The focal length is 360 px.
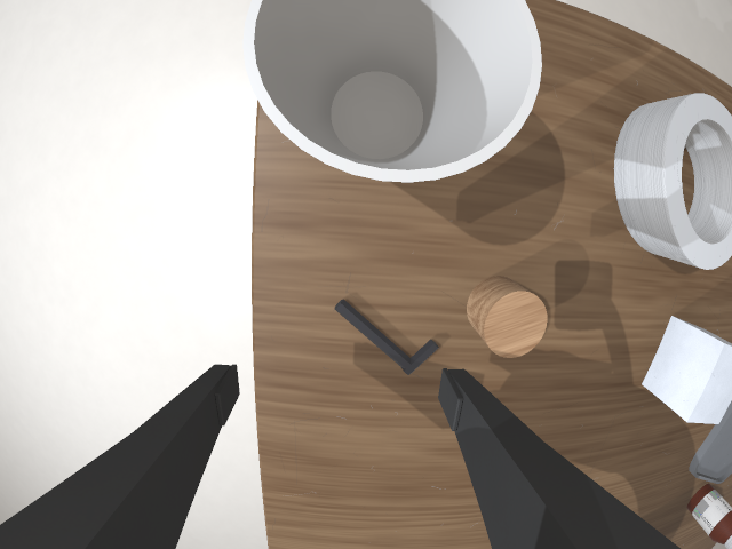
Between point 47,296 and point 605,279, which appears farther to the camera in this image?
point 47,296

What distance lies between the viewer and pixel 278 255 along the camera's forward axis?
20.0cm

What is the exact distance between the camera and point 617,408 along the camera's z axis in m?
0.233

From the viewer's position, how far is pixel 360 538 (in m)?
0.256

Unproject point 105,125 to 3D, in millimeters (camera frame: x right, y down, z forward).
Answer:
(-678, -400, 729)

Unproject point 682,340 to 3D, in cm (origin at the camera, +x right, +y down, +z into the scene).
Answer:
(23.9, 4.8, 19.9)

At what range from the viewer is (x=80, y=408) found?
3.041 feet

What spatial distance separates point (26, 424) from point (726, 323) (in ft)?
6.560

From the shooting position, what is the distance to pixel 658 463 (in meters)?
0.254

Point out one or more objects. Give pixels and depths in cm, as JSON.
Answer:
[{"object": "cylinder", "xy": [507, 316], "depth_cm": 17.6}, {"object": "cup", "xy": [395, 80], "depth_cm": 17.6}, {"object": "block", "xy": [695, 372], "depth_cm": 17.7}, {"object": "hex key", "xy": [383, 341], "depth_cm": 20.5}]

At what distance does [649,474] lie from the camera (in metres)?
0.257

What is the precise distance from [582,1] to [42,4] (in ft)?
5.440

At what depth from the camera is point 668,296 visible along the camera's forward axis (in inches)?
8.35

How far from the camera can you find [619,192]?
191 millimetres

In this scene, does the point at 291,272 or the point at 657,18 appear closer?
the point at 291,272

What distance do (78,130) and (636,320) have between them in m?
1.193

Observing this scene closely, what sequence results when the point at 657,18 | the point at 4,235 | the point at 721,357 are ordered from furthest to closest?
the point at 4,235 > the point at 657,18 > the point at 721,357

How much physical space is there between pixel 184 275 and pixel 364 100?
2.611ft
